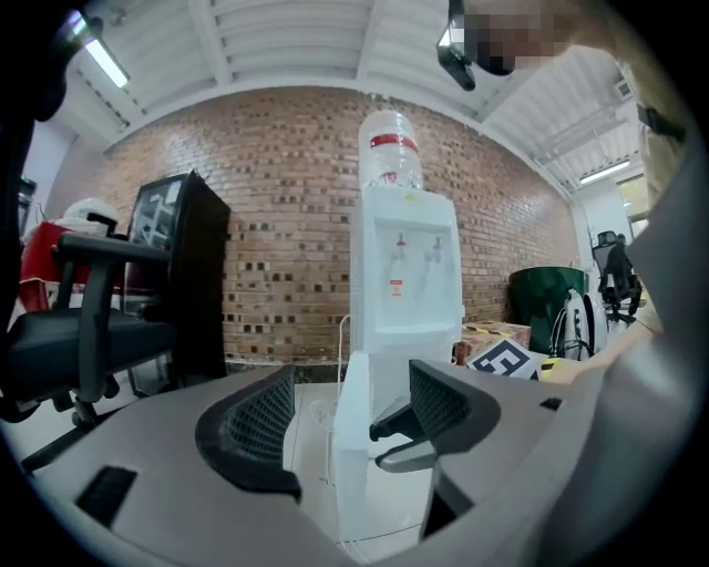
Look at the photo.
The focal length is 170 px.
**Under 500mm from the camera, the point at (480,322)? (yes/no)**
no

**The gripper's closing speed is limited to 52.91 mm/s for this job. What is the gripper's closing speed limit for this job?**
The closing speed limit is 52.91 mm/s.

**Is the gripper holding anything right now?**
It doesn't appear to be holding anything; its jaws look open and empty.

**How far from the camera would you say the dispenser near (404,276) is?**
about 447mm

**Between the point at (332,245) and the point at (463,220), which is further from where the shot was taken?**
the point at (463,220)

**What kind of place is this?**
It is an indoor room with a brick wall, a pale floor and a white ceiling.

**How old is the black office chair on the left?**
Can't tell from the photo.

